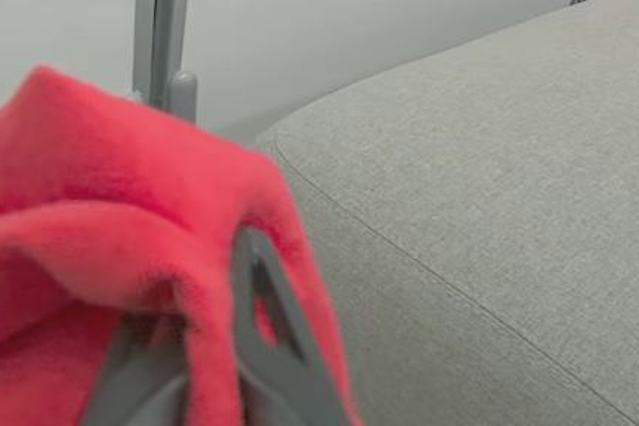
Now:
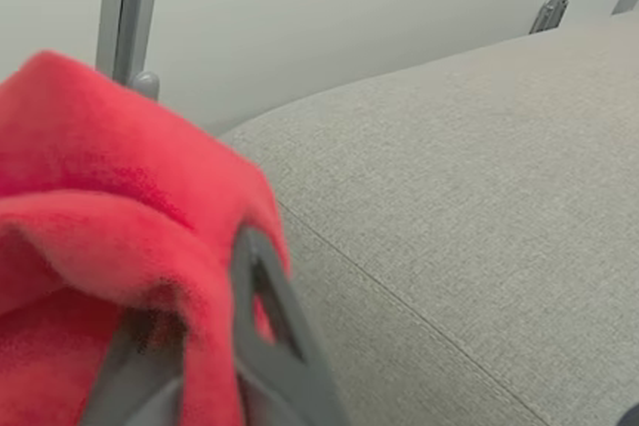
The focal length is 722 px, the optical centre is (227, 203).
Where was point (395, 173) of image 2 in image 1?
[444, 160]
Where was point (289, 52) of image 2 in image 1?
[325, 40]
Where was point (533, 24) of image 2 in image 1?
out of view
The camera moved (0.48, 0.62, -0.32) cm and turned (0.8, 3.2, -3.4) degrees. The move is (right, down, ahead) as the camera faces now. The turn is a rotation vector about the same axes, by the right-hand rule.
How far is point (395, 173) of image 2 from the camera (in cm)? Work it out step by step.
In image 1: (444, 160)
Lens distortion: small
Corrected for the turn = (444, 160) rotated by (-0.8, -3.2, 3.4) degrees = (402, 182)
Disparity in y = 182 - 173 = 9 px, too small to triangulate
Estimated depth ≈ 52.5 cm
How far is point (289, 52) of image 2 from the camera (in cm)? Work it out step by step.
In image 1: (325, 40)
Lens distortion: small
Corrected for the turn = (325, 40) rotated by (-0.8, -3.2, 3.4) degrees = (293, 56)
Disparity in x = 293 - 289 = 4 px, too small to triangulate
Estimated depth ≈ 98.9 cm
